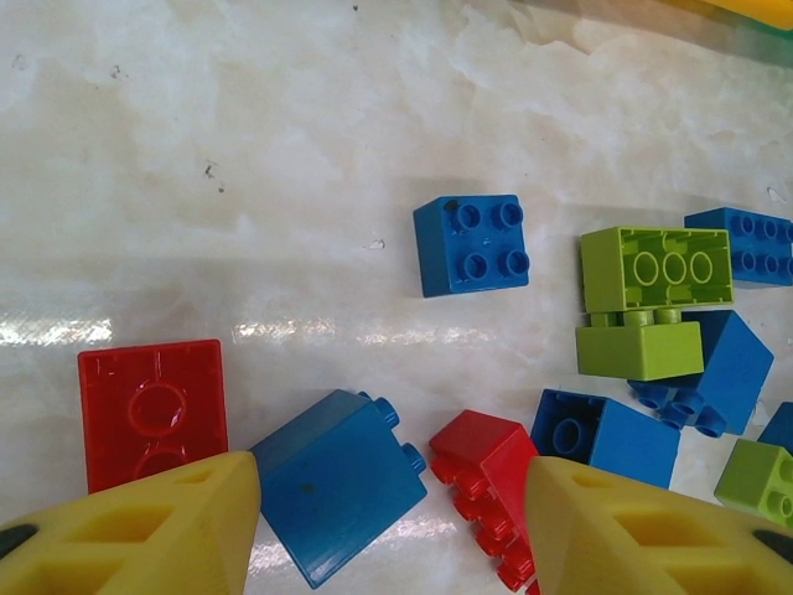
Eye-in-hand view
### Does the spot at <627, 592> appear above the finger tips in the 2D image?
No.

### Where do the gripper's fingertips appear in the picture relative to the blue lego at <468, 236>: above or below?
The gripper's fingertips appear below the blue lego at <468, 236> in the picture.

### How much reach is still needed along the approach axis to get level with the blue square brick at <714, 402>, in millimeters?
Around 79 millimeters forward.

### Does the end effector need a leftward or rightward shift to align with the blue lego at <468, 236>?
The answer is right.

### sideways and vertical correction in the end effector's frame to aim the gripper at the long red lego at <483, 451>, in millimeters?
You'd move 27 millimeters right and 32 millimeters down.

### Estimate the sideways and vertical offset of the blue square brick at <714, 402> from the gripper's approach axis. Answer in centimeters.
Move 12.2 centimeters right and 4.2 centimeters down.

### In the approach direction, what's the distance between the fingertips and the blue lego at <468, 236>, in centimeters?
8.3 centimeters more.

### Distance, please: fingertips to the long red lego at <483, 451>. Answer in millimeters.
The gap is 60 millimeters.

